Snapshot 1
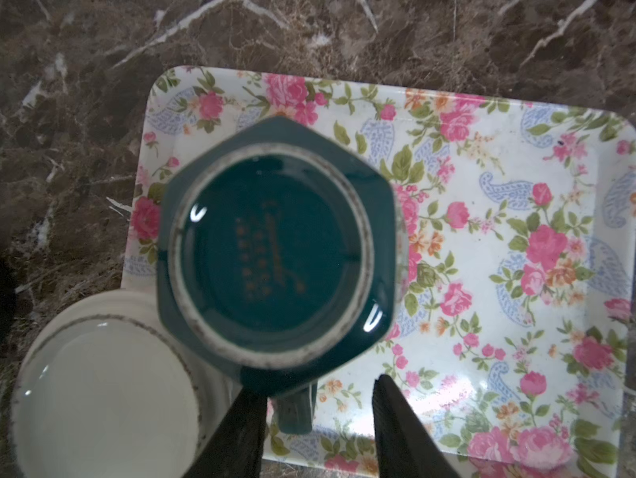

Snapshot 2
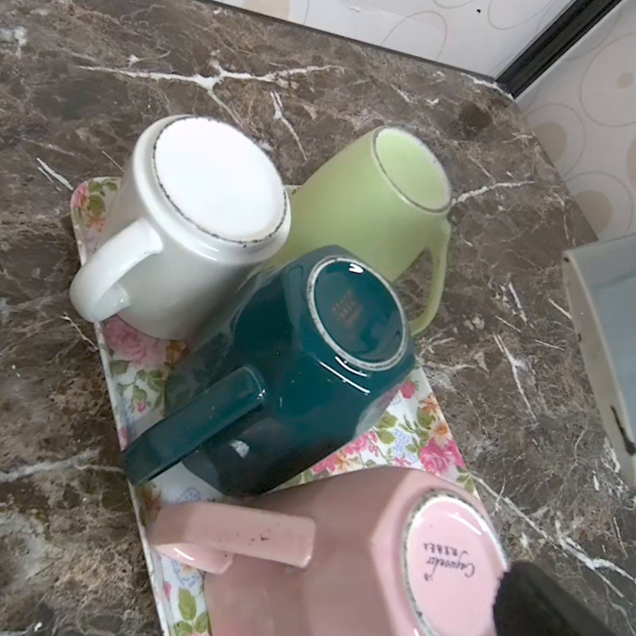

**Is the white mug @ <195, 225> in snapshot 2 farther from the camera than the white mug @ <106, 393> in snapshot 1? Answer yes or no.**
Yes

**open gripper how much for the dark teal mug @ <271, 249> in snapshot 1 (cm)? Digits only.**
6.1

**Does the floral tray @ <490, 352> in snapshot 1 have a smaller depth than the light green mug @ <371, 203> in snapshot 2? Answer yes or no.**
Yes

